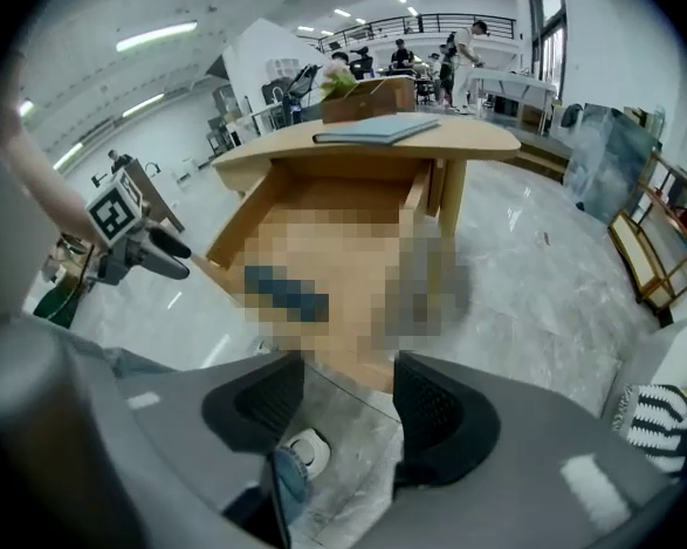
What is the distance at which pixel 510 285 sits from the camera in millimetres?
474

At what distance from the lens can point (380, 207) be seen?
28.4 cm

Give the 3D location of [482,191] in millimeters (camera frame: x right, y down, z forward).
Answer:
(851, -503, 839)

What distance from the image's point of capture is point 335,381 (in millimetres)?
425

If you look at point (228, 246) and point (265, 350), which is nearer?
point (228, 246)

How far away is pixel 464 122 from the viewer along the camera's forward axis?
0.937 feet

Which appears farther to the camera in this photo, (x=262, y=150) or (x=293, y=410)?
(x=262, y=150)

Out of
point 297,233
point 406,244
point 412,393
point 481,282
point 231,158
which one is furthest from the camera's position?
point 481,282

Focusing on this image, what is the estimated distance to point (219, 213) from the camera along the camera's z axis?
4.142ft

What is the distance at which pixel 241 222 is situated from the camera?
13.21 inches

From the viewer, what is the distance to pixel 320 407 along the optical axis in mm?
389

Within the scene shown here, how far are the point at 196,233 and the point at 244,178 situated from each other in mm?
1123

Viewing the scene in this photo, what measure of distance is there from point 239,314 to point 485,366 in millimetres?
811

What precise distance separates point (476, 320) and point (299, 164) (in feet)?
2.106

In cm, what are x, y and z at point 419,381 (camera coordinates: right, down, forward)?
(3.2, 4.6, 6.5)

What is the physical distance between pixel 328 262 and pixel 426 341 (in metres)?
0.366

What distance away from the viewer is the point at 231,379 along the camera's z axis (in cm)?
5.2
